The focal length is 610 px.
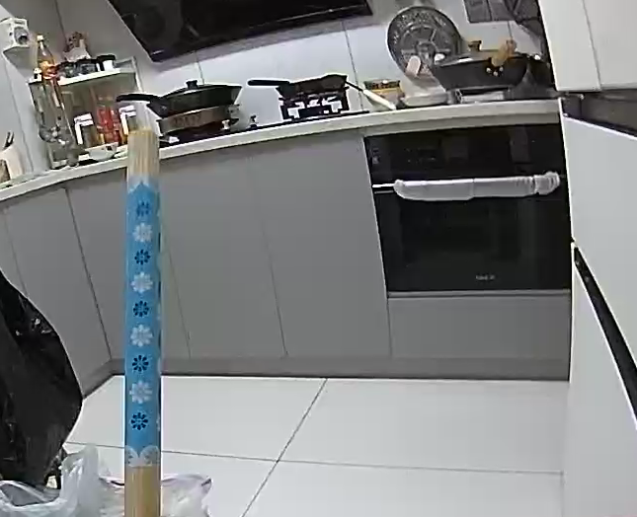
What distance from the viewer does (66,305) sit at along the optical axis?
1.98m

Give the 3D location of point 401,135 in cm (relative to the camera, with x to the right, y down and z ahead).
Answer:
(23.9, -33.9, 164.7)

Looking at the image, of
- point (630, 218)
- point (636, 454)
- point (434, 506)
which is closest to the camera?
point (636, 454)

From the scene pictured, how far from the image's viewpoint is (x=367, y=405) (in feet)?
5.59

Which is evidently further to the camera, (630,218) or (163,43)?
(163,43)

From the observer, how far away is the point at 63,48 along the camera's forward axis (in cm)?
229.2

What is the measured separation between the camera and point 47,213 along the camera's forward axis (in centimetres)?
194.2

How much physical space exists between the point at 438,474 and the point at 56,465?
0.90 metres

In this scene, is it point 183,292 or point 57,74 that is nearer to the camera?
point 183,292

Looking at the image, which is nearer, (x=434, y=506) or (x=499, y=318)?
(x=434, y=506)

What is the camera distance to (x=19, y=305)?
0.81 meters

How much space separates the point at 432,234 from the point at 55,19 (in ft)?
5.78

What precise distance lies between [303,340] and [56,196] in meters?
0.98

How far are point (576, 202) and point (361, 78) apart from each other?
1219mm

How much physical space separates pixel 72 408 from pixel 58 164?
1549 mm

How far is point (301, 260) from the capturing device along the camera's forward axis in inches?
71.54

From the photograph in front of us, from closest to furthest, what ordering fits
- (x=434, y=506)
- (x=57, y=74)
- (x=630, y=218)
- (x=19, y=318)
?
1. (x=630, y=218)
2. (x=19, y=318)
3. (x=434, y=506)
4. (x=57, y=74)

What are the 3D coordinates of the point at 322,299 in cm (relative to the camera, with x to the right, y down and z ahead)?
(1.1, 12.2, 183.4)

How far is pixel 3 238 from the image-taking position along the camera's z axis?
1.80m

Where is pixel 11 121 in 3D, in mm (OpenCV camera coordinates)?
(-1127, -574, 2090)

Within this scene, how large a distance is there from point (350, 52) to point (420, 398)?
119.0 cm

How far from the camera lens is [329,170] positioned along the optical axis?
1.72 metres

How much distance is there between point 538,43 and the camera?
6.229ft
